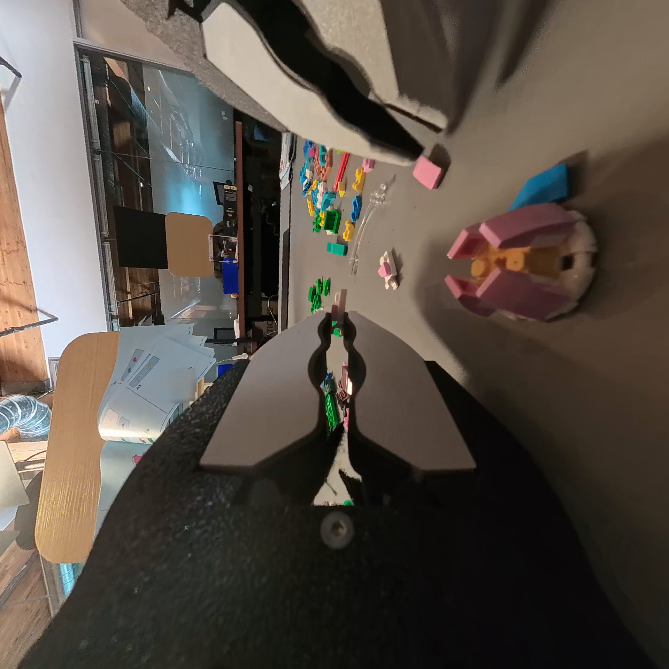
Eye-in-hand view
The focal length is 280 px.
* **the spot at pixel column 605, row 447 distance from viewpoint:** 2.4 in
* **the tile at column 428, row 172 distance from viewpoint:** 4.6 in
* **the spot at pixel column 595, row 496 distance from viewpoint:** 2.5 in
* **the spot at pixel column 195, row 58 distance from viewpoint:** 4.5 in
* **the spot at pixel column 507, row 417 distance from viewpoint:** 3.4 in
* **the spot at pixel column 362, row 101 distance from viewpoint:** 4.2 in
